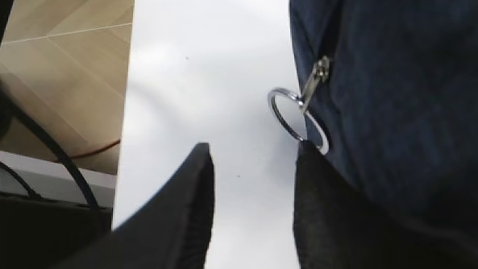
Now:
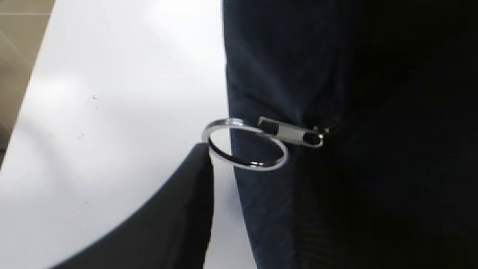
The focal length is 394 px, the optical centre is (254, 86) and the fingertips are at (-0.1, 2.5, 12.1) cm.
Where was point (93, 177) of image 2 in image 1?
[200, 120]
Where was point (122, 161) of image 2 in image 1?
[220, 105]
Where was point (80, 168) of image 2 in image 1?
[187, 114]
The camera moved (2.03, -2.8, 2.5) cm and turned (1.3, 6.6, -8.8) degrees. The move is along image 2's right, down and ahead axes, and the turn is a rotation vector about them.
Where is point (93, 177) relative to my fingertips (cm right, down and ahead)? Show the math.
Match in image 1: (200, 120)
Lens distortion: small
With the camera's turn undone = (200, 120) rotated by (-1.3, -6.6, 8.8) degrees = (147, 117)
Parallax in y = 117 - 177 = -60 px
Pixels from centre = 117 - 86 = 31 px
Depth = (focal length * move down - pixels from centre * move ahead) / parallax = (394 * (-2.8) - 31 * 2.5) / (-60) = (-1103.2 - 77.5) / (-60) = -1180.7 / (-60) = 19.7 cm
Right of the camera = (x - centre x) * depth / focal length = (93 - 254) * 19.7 / 394 = -8.0 cm
Down from the camera = (y - centre y) * depth / focal length = (177 - 86) * 19.7 / 394 = 4.5 cm
Offset = (right, down, depth) - fingertips = (-8.0, 4.5, 19.7) - (-0.1, 2.5, 12.1) = (-7.9, 2.0, 7.6) cm
Would closing now pinch that exact spot? no
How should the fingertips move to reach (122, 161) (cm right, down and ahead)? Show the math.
Match in image 1: (220, 105)
Lens distortion: small
With the camera's turn undone = (220, 105) rotated by (-1.3, -6.6, 8.8) degrees = (170, 105)
Parallax in y = 105 - 161 = -56 px
Pixels from centre = 105 - 86 = 19 px
Depth = (focal length * move down - pixels from centre * move ahead) / parallax = (394 * (-2.8) - 19 * 2.5) / (-56) = (-1103.2 - 47.5) / (-56) = -1150.7 / (-56) = 20.5 cm
Right of the camera = (x - centre x) * depth / focal length = (122 - 254) * 20.5 / 394 = -6.9 cm
Down from the camera = (y - centre y) * depth / focal length = (161 - 86) * 20.5 / 394 = 3.9 cm
Offset = (right, down, depth) - fingertips = (-6.9, 3.9, 20.5) - (-0.1, 2.5, 12.1) = (-6.8, 1.4, 8.4) cm
Would closing now pinch that exact spot? no
